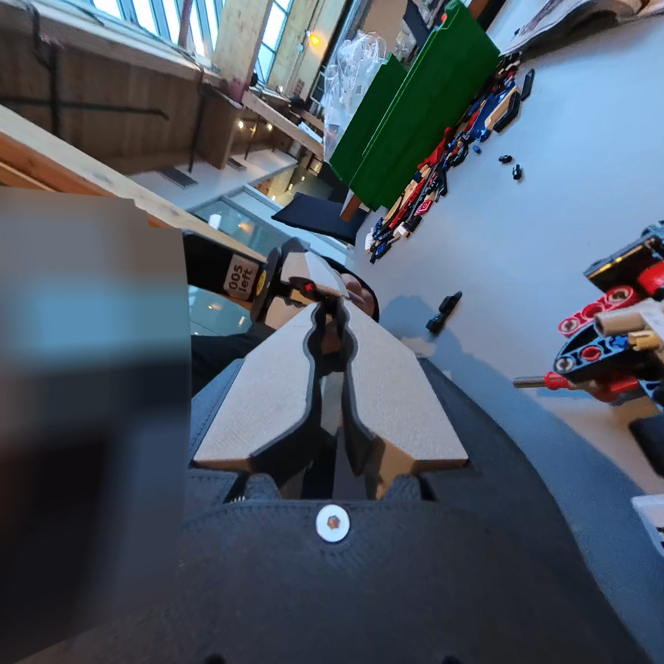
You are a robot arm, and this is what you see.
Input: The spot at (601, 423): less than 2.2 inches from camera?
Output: no
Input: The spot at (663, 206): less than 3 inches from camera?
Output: no
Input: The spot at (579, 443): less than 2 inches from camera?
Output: no
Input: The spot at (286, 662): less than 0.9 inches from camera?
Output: no
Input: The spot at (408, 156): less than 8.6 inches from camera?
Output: no
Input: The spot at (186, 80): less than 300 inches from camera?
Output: yes
